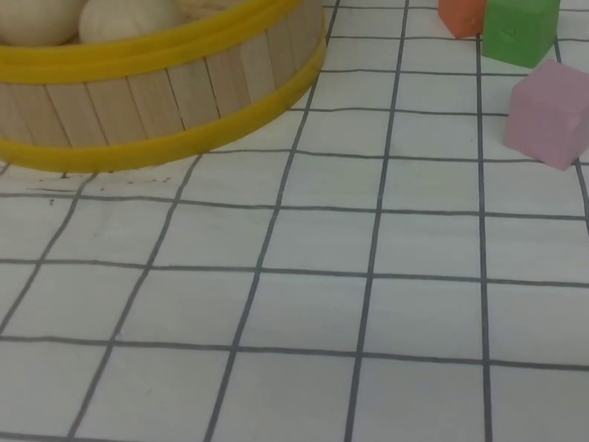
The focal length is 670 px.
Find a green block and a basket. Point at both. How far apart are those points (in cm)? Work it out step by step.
Green block: pixel (520, 28), depth ≈ 38.3 cm
Basket: pixel (134, 102), depth ≈ 31.3 cm
Difference across the image ≈ 19.9 cm
Depth difference = 38.3 - 31.3 = 7.0 cm
Distance = sqrt(difference across the image^2 + depth difference^2) = sqrt(19.9^2 + 7.0^2) = 21.1 cm
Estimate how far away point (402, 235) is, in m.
0.303
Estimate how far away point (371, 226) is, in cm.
30.7
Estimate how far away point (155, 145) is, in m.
0.332
